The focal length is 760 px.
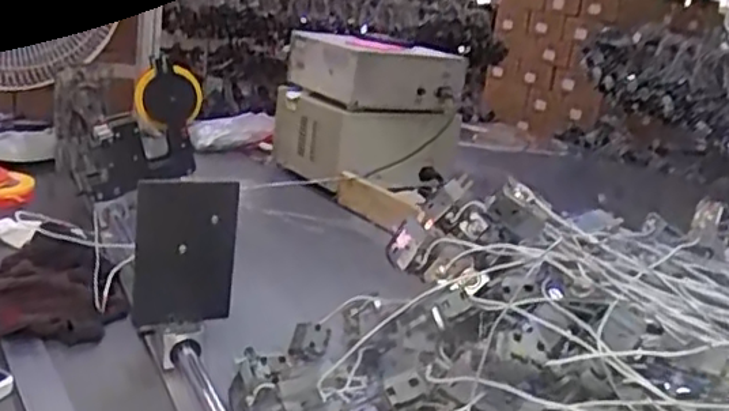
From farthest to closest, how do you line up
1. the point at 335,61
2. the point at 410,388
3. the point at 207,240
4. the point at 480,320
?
the point at 335,61
the point at 207,240
the point at 480,320
the point at 410,388

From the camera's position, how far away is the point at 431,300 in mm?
664

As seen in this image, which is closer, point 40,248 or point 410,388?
point 410,388

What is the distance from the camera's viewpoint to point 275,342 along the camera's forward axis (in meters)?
0.97

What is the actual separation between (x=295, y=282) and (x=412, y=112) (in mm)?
566

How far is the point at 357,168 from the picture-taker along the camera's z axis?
4.693 feet

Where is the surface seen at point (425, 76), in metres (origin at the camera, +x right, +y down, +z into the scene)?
(0.119, -0.253, 1.497)

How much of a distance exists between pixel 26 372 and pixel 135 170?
45.7 cm

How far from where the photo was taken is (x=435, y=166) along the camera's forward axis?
5.163ft

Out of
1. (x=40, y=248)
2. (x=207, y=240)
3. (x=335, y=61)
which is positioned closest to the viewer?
(x=207, y=240)

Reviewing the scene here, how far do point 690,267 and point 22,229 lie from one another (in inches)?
33.04

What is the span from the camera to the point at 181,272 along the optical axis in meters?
0.75

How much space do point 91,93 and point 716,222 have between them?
1032mm

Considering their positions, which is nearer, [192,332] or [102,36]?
[192,332]

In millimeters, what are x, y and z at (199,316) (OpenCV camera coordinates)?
(-169, 113, 776)

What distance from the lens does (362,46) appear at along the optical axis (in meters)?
1.47

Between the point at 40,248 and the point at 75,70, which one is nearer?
the point at 40,248

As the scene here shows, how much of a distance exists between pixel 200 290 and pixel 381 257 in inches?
17.45

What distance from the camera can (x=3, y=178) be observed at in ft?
3.93

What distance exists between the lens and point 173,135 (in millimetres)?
1128

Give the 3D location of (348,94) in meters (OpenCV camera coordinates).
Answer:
(-0.030, -0.212, 1.456)

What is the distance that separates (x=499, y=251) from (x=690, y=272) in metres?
0.20

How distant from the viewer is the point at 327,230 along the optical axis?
1236 mm
